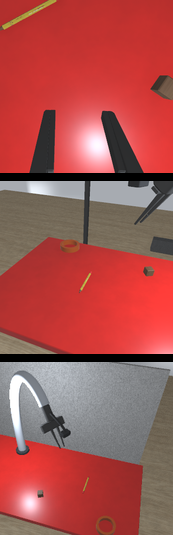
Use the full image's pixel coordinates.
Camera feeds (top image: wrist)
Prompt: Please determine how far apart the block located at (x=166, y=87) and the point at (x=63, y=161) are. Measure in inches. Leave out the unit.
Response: 8.8

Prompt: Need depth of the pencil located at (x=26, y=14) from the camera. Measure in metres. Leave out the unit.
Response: 0.325

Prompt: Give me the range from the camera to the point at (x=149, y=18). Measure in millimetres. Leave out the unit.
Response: 362

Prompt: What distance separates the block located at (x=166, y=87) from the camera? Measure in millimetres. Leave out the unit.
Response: 341

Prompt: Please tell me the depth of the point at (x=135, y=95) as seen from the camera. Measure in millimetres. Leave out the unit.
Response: 366

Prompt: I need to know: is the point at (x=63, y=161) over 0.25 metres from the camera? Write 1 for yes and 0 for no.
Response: 1

